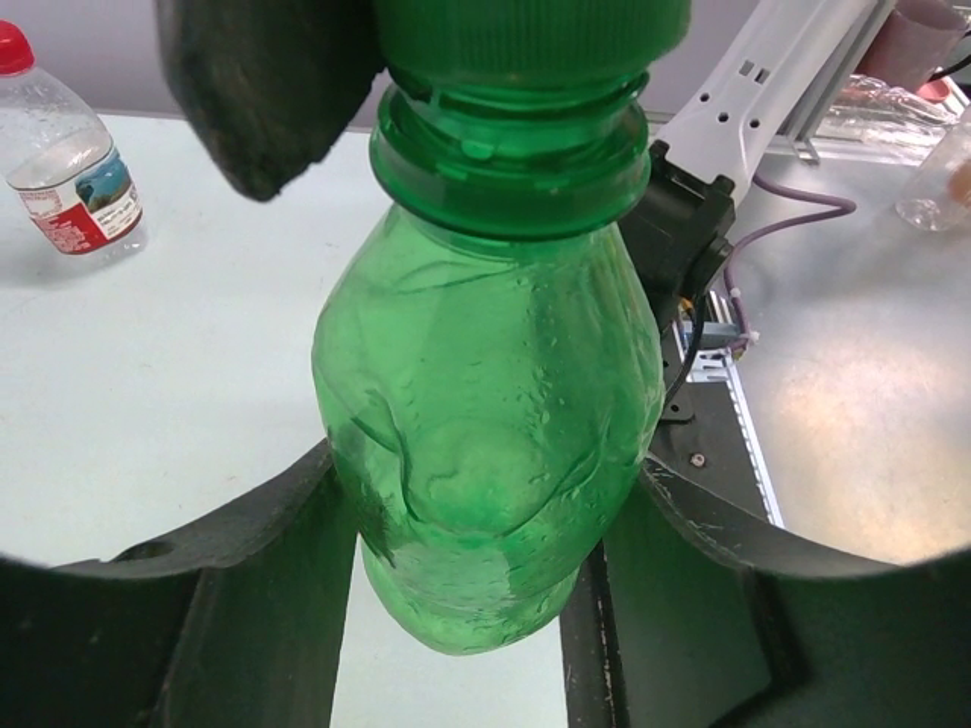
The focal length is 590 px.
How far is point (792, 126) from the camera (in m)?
0.669
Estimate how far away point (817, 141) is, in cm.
68.0
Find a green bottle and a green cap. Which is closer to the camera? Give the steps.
Green bottle: at (487, 352), depth ≈ 8.0 cm
Green cap: at (527, 44), depth ≈ 5.1 cm
Compare the depths: 5.1 < 8.0
Closer: green cap
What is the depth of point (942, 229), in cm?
61.0
